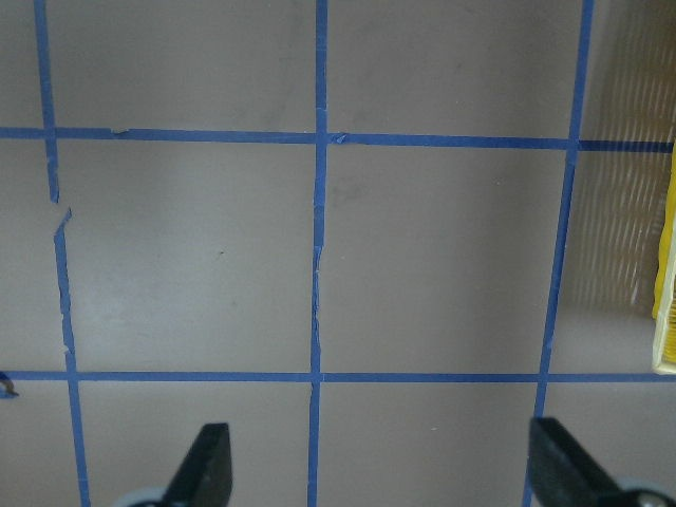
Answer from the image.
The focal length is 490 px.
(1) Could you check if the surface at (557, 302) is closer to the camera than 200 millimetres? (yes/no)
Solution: no
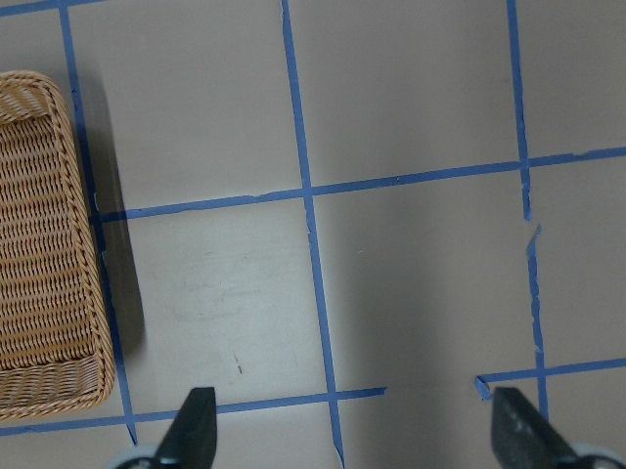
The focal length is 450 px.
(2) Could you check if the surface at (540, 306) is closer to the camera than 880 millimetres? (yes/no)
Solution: yes
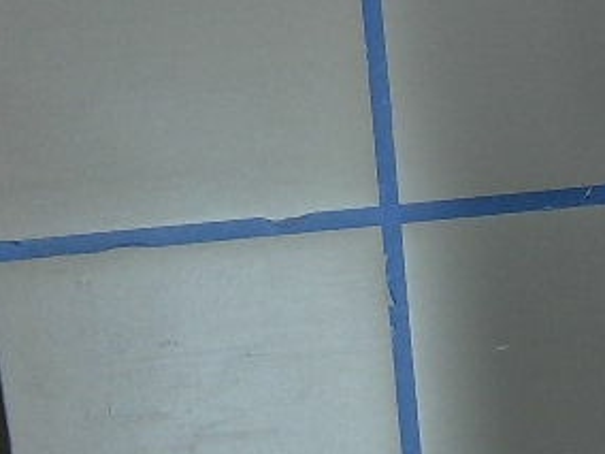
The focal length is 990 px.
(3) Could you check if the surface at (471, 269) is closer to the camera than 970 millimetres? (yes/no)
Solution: yes
